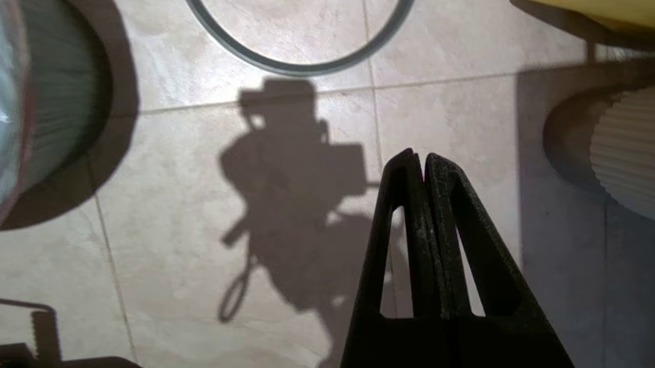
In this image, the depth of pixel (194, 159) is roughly 53.4 centimeters.
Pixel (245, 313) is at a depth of 57.4 centimeters.
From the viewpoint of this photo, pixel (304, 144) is 54.5 centimeters away.
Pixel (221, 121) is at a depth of 53.0 centimeters.
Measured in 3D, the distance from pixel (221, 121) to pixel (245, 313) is 22.3 centimeters.
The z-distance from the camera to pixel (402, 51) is 53.7 centimeters.
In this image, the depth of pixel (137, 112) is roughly 51.8 centimeters.
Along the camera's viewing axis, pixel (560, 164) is 55.9 centimeters out.
